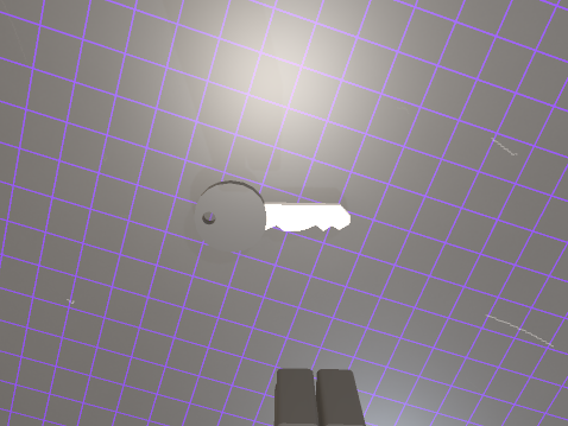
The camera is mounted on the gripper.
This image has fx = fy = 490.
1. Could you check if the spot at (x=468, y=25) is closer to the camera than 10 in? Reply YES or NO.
YES.
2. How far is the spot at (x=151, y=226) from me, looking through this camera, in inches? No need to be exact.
6 in.
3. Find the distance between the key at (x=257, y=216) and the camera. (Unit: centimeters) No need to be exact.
15 cm.
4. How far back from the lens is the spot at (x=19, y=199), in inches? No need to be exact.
6 in.
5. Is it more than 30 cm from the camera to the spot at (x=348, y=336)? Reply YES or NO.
NO.
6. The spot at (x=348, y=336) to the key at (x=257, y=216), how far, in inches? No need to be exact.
2 in.
